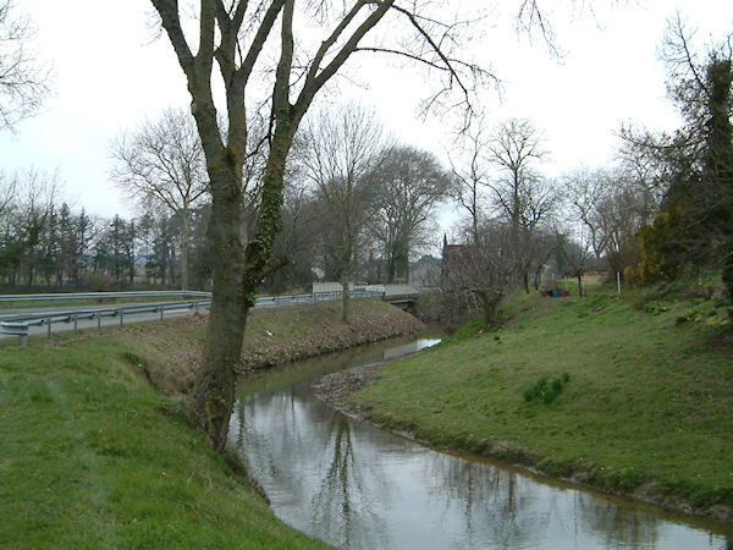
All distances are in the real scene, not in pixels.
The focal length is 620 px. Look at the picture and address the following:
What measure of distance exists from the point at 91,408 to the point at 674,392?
10.7 metres

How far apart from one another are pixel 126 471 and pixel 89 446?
958 mm

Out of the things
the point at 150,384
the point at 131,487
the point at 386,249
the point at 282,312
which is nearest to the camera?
the point at 131,487

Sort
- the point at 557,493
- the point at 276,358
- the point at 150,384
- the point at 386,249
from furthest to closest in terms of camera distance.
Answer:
the point at 386,249
the point at 276,358
the point at 150,384
the point at 557,493

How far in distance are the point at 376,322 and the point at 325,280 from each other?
27.0 m

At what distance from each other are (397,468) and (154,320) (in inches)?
598

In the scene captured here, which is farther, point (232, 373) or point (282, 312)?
point (282, 312)

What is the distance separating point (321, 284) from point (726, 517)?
4867 centimetres

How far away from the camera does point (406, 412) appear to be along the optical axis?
1656 centimetres

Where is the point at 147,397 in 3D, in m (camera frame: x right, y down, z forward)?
(-3.87, 2.17, 10.86)

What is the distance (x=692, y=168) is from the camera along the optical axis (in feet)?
36.7

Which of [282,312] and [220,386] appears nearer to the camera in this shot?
[220,386]

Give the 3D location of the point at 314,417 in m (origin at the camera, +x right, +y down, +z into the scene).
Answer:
(-1.47, 4.04, 17.48)

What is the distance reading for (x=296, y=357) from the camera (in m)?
30.4

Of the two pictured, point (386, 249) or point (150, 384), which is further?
point (386, 249)

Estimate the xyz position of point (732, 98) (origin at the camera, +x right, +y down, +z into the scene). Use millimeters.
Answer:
(6359, -3068, 10703)

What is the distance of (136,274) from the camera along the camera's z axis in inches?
2874

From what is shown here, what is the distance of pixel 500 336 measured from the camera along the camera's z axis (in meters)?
25.0

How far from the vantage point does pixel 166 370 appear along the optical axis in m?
18.2

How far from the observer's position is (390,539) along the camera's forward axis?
921 centimetres

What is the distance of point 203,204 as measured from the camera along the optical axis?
1732 inches

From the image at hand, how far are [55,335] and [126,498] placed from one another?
14.1m

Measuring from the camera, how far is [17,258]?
714 inches
